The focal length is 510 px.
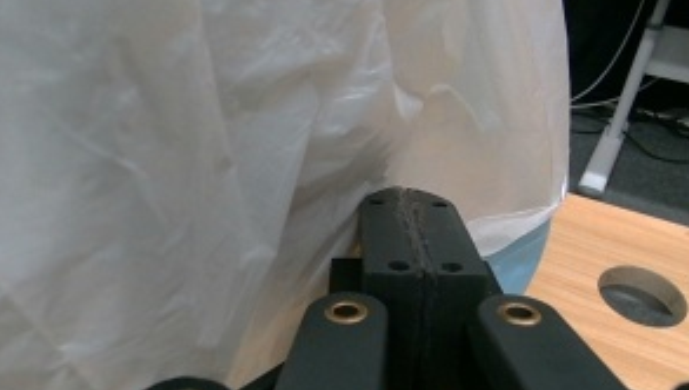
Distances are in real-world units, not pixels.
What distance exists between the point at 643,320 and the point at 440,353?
0.262 meters

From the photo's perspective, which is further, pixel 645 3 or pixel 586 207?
pixel 645 3

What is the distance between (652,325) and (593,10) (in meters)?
1.676

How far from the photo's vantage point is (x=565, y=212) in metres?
0.363

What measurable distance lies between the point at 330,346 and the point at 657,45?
5.653 ft

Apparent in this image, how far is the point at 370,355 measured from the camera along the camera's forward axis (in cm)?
6.3

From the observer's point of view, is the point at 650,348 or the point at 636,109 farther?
the point at 636,109

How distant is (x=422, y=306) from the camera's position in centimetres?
8.0

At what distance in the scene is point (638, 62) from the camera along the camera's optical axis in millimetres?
1459

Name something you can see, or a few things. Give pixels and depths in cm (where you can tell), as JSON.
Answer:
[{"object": "crumpled liner", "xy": [156, 135]}, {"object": "tabletop", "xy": [643, 294], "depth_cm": 30.1}]

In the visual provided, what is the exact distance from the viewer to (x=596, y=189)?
1.375m

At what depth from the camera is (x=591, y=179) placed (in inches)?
55.51

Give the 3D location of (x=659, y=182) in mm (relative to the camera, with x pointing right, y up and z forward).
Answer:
(922, 38, 1460)

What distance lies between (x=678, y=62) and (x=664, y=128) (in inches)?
13.08

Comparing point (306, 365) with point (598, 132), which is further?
point (598, 132)

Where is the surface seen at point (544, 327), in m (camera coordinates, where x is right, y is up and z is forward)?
(0.027, -0.018, 0.068)

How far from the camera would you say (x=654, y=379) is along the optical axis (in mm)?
253

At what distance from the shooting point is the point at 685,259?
32.3cm
